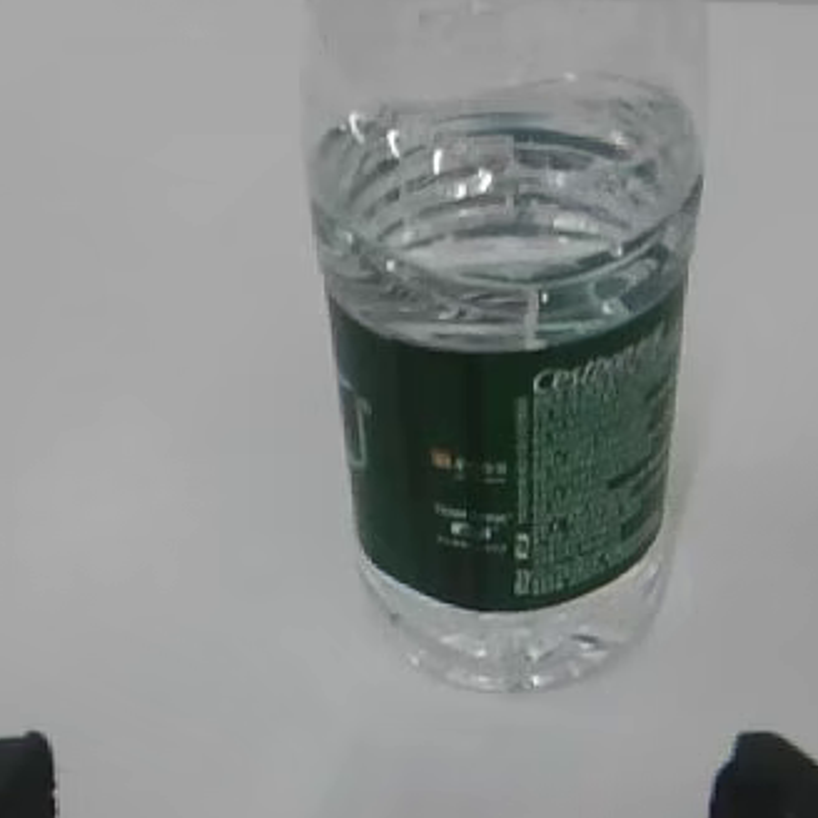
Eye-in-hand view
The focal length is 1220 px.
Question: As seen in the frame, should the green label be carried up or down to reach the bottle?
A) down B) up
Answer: B)

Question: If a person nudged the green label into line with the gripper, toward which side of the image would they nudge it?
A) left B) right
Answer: A)

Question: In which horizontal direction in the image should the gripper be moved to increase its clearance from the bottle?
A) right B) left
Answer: B)

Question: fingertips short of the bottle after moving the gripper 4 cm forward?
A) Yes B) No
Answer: A)

